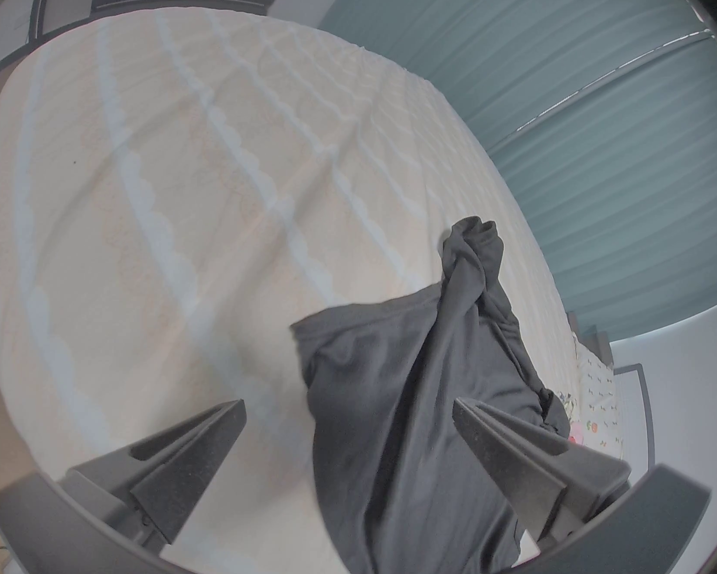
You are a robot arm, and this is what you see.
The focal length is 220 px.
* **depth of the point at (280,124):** 6.7 inches
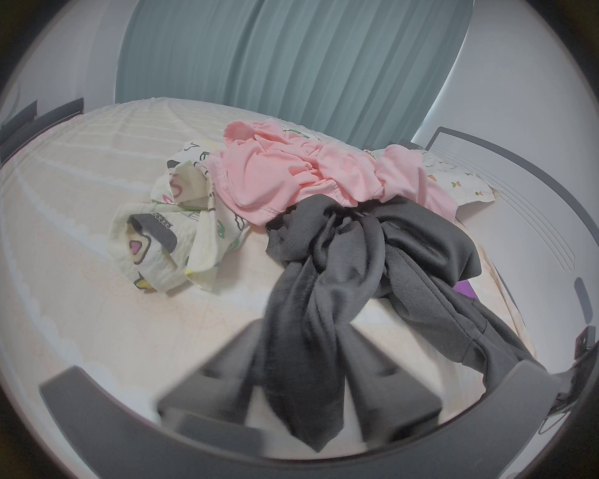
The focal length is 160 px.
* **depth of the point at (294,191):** 4.9 inches
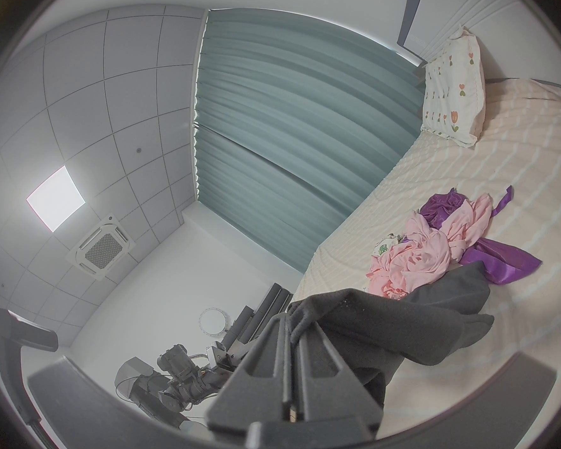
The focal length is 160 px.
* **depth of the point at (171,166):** 90.4 inches
